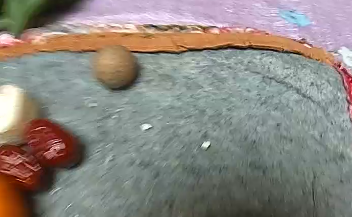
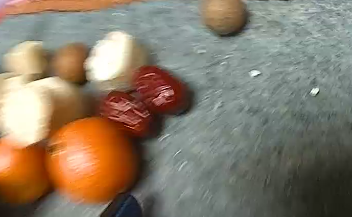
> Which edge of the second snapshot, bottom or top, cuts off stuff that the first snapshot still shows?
top
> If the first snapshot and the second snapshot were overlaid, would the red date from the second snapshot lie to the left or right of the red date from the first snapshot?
right
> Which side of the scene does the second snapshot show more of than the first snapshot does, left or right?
left
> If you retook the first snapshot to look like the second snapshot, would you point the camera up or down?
down
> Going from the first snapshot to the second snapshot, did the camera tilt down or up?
down
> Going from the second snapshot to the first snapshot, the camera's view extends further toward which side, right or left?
right
